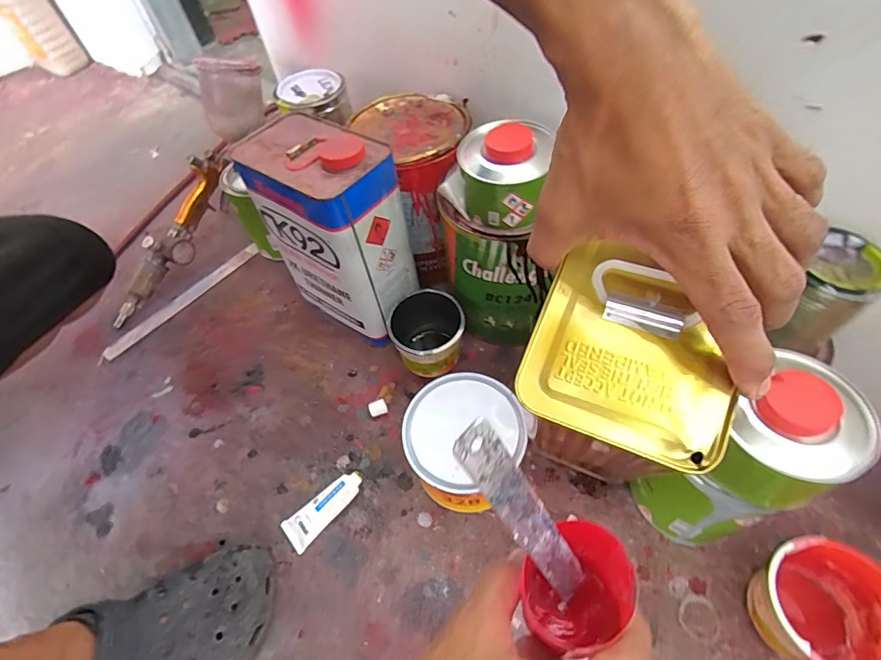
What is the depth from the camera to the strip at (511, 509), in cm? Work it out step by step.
Edges: (465, 430), (574, 592)
Physical span across the view ≈ 9.4 cm
Span in pixels = √((574 - 465)² + (592 - 430)²) = 195 px
Focal length ≈ 450 px
Depth = focal length · physical span / span in pixels = 450 · 9.4 / 195 = 21.7 cm
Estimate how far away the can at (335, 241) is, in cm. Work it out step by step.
Edges: (278, 118), (387, 339)
Physical span across the view ≈ 30.6 cm
Span in pixels = √((387 - 278)² + (339 - 118)²) = 246 px
Depth = focal length · physical span / span in pixels = 450 · 30.6 / 246 = 56.0 cm
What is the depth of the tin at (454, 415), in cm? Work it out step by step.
Edges: (464, 372), (464, 513)
Physical span across the view ≈ 15.1 cm
Span in pixels = 513 - 372 = 141 px
Depth = focal length · physical span / span in pixels = 450 · 15.1 / 141 = 48.2 cm
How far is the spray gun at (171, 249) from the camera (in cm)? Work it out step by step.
Edges: (212, 152), (126, 322)
Physical span across the view ≈ 30.2 cm
Span in pixels = √((212 - 126)² + (322 - 152)²) = 191 px
Depth = focal length · physical span / span in pixels = 450 · 30.2 / 191 = 71.2 cm
